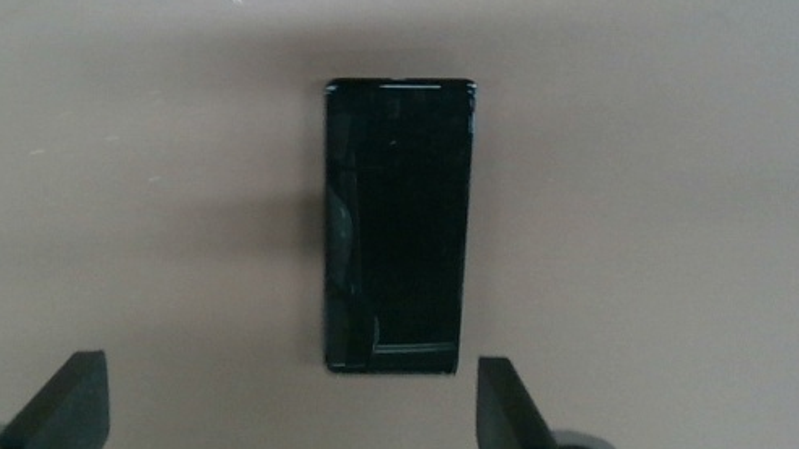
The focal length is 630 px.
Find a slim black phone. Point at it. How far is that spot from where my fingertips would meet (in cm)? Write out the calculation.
Where the fingertips would meet: at (298, 370), depth ~ 16.4 cm
Slim black phone: at (397, 135), depth ~ 28.9 cm
Forward = object depth - fingertip depth = 28.9 - 16.4 = 12.5 cm
Right of the fingertips ~ 3.8 cm
Down from the fingertips ~ -6.3 cm
Distance = sqrt(forward**2 + right**2 + down**2) = sqrt(12.5**2 + 3.8**2 + (-6.3)**2) = 14.5 cm
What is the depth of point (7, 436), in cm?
11.4
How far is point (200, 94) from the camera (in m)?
0.30
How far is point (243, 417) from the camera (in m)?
0.34
